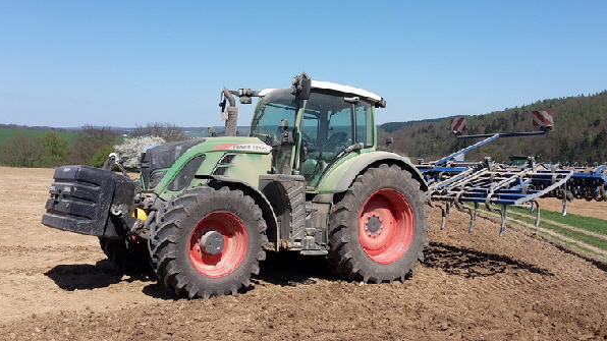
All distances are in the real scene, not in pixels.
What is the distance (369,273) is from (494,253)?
3427 millimetres

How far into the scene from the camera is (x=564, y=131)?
190 feet

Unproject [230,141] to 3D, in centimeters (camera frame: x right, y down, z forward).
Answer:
(-82, -32, 634)

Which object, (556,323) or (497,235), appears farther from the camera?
(497,235)

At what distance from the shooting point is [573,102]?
72.6 meters

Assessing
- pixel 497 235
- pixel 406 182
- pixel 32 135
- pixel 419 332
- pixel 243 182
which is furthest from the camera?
pixel 32 135

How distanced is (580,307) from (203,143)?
4.41 metres

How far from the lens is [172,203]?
5442mm

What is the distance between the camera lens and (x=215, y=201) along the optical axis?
5.58m

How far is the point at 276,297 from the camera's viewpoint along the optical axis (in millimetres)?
5898

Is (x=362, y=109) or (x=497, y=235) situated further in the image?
(x=497, y=235)

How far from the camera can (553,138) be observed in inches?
2218

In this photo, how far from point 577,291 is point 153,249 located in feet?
16.4

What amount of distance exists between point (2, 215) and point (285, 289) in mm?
8578

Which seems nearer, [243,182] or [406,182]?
[243,182]

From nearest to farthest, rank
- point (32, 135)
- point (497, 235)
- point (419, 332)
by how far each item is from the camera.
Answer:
point (419, 332)
point (497, 235)
point (32, 135)

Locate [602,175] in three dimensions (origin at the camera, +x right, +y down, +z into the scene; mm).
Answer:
(4323, 73, 8117)

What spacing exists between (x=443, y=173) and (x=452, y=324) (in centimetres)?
435

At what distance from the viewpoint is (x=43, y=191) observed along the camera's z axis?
18.6m

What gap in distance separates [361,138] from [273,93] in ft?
4.18

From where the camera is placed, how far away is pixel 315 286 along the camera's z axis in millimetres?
6494

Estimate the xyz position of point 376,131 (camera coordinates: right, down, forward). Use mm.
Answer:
(968, -515, 7483)

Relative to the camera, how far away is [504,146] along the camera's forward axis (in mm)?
51668
